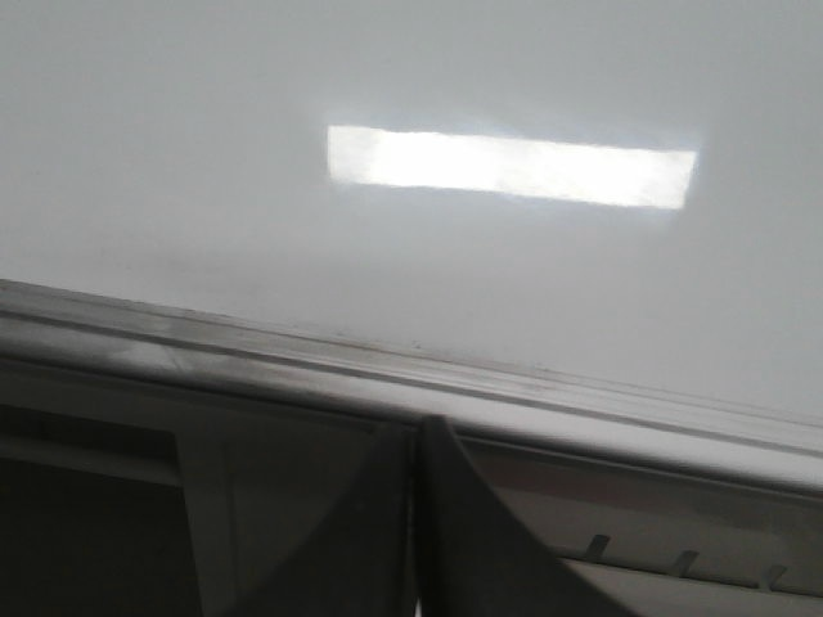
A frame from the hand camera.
How far apart are the fingertips and the edge strip at pixel <257, 348>?
(1) 0.116 m
(2) 0.078 m
2
